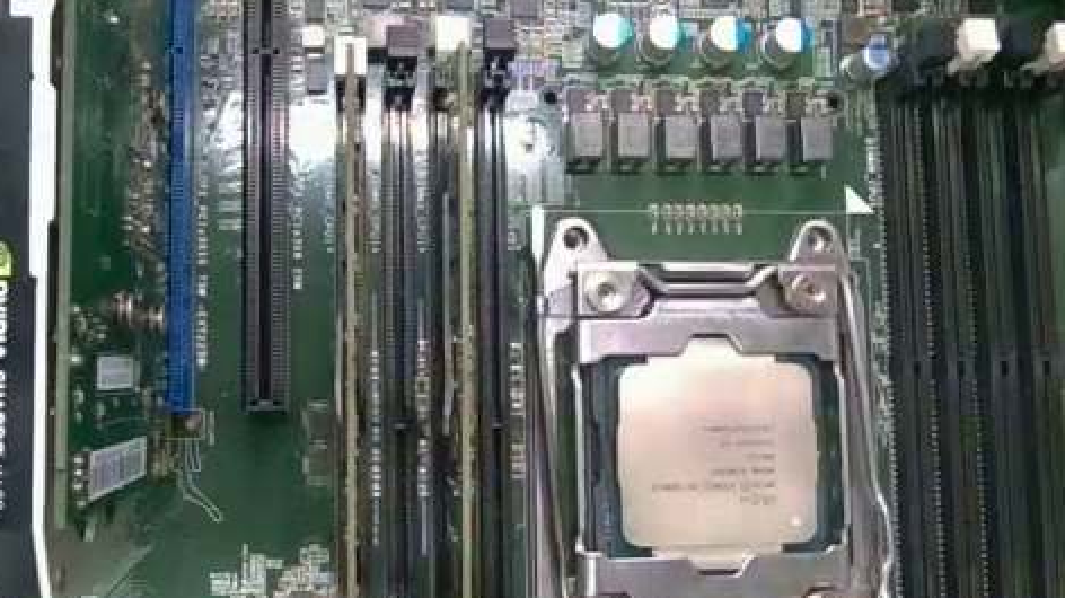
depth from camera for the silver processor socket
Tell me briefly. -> I'd estimate 19.0 cm.
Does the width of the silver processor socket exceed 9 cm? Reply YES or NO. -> NO
